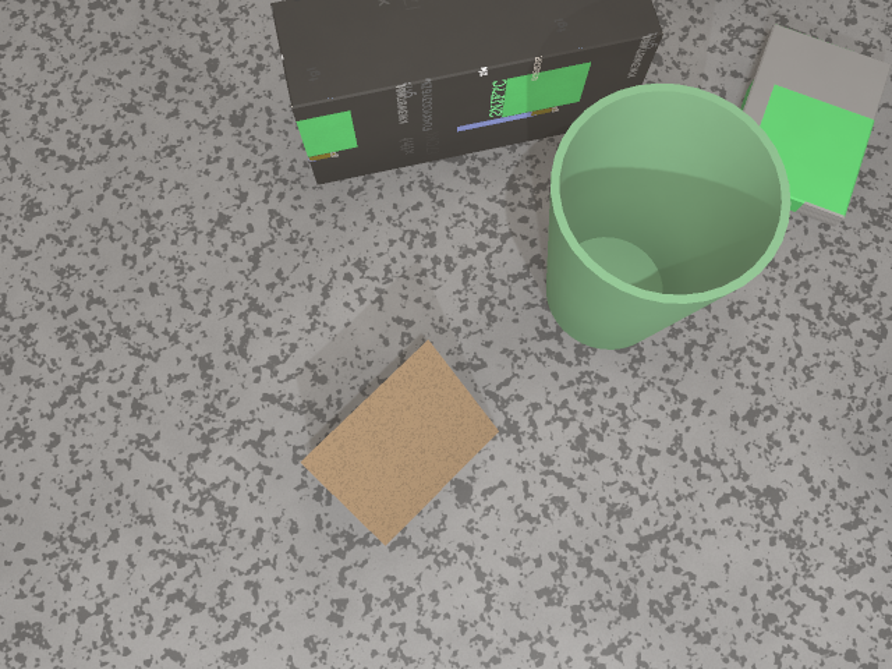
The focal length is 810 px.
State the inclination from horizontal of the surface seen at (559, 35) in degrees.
0

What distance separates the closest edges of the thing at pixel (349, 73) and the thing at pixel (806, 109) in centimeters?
5.0

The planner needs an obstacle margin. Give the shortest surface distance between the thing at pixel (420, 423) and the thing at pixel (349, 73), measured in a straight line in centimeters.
9.7

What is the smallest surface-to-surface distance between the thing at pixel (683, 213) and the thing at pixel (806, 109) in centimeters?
4.8

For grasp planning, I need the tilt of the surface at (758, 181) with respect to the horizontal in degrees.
84

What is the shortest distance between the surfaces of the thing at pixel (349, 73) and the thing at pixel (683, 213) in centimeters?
4.6

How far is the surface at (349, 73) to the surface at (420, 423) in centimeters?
14.5

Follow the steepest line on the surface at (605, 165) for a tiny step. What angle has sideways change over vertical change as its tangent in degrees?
6

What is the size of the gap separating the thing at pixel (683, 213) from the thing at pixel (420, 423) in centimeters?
5.2

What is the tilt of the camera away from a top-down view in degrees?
15

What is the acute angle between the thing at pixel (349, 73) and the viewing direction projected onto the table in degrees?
76

